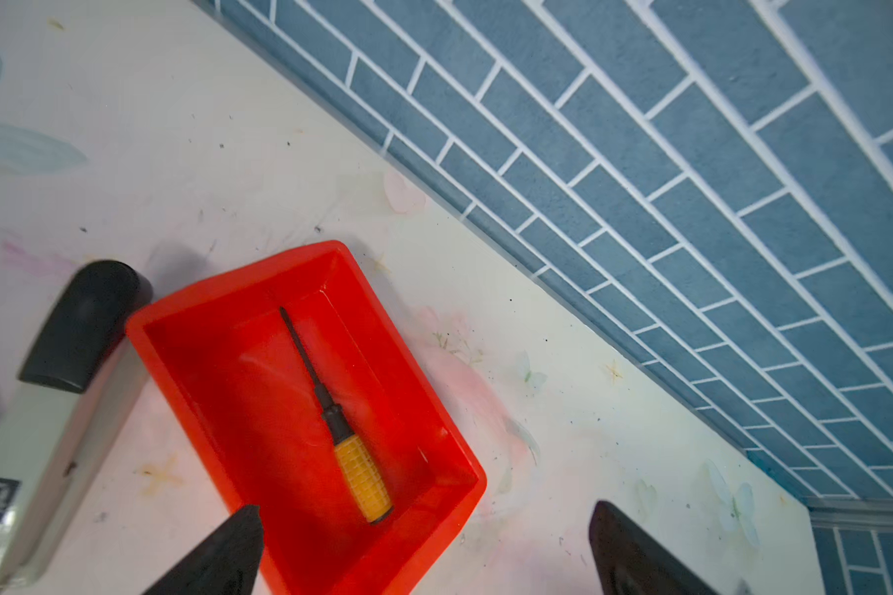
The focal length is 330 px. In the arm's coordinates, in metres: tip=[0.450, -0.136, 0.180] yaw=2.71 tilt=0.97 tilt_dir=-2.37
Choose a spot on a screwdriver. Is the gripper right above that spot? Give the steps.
Screwdriver: pixel (360, 476)
Where the gripper would land: (308, 486)
Error right in the image ≈ 0.030 m
Error up in the image ≈ 0.006 m
Image right, in the arm's axes = (cos(yaw), sin(yaw)) = (cos(2.71), sin(2.71)) = (-0.908, 0.418)
Image up, in the arm's axes = (-sin(yaw), cos(yaw)) = (-0.418, -0.908)
Move = error right × image right + error up × image up = 0.030 × (-0.908, 0.418) + 0.006 × (-0.418, -0.908) = (-0.030, 0.007) m
Goal = tip + move = (0.450, -0.136) + (-0.030, 0.007) = (0.420, -0.129) m
Length of the move = √((-0.030)² + 0.007²) = 0.031 m
Lined up (within 0.02 m)? 0.031 ≥ 0.02, so no
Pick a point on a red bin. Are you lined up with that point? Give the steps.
Red bin: pixel (193, 305)
Where the gripper would land: (308, 486)
Error right in the image ≈ -0.084 m
Error up in the image ≈ 0.092 m
Image right, in the arm's axes = (cos(yaw), sin(yaw)) = (cos(2.71), sin(2.71)) = (-0.908, 0.418)
Image up, in the arm's axes = (-sin(yaw), cos(yaw)) = (-0.418, -0.908)
Move = error right × image right + error up × image up = -0.084 × (-0.908, 0.418) + 0.092 × (-0.418, -0.908) = (0.038, -0.119) m
Goal = tip + move = (0.450, -0.136) + (0.038, -0.119) = (0.488, -0.255) m
Length of the move = √(0.038² + (-0.119)²) = 0.125 m
Lined up (within 0.02 m)? 0.125 ≥ 0.02, so no
